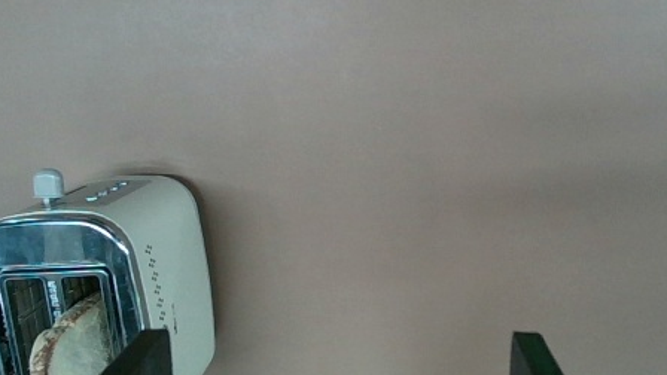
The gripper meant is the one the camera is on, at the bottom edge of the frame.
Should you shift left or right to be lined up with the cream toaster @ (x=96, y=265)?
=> left
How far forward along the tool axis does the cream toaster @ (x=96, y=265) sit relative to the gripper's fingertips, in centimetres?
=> 33.3
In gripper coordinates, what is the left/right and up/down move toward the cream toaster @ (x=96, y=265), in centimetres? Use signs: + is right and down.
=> [-23.6, 6.9]
